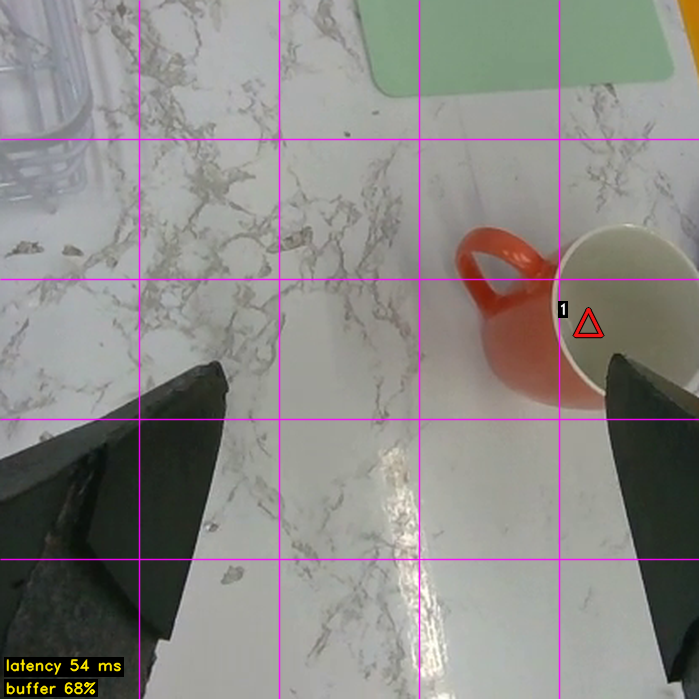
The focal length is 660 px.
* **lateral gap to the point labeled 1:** right: 9.6 centimetres
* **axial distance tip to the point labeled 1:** 14.4 centimetres
